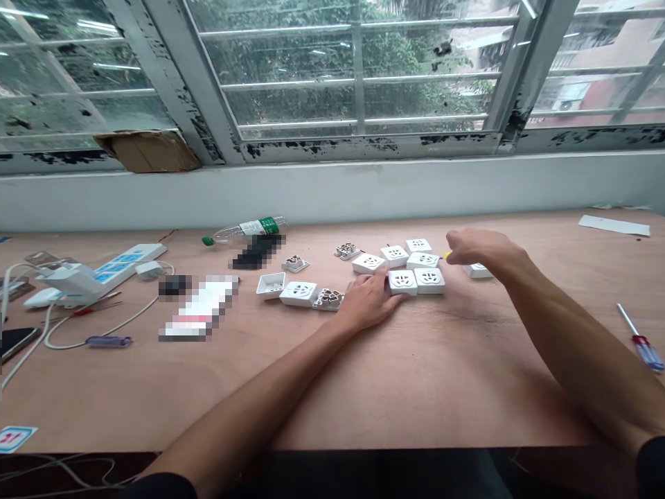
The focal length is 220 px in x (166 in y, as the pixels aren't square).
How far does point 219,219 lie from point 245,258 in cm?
27.4

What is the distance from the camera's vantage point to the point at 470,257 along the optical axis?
257 mm

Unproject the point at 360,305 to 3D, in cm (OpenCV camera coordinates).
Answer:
(4.4, 11.2, 32.7)

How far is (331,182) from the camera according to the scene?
619mm

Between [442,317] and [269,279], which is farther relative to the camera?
[269,279]

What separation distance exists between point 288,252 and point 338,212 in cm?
23.5

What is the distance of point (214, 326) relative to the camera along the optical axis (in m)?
0.419

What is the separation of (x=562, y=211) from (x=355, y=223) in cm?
65.0

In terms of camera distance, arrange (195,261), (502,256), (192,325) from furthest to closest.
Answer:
(195,261) > (192,325) > (502,256)

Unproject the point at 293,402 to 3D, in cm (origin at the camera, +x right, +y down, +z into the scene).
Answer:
(-4.3, 23.1, 25.7)

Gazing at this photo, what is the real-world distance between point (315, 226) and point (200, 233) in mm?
367

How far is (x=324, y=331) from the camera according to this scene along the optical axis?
12.08 inches

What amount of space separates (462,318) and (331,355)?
0.712ft

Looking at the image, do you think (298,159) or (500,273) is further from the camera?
(298,159)

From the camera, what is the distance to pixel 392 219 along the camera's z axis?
2.269 ft

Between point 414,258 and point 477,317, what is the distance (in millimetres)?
177

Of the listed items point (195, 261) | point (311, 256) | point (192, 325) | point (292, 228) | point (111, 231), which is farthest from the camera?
point (111, 231)

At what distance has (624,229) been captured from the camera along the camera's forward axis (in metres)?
0.456

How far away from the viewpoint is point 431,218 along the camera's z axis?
669 millimetres

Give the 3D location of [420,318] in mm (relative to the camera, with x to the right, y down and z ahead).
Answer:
(145, 150, 340)

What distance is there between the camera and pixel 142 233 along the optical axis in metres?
0.795

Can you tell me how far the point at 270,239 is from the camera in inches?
25.57

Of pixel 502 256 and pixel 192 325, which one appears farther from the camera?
pixel 192 325
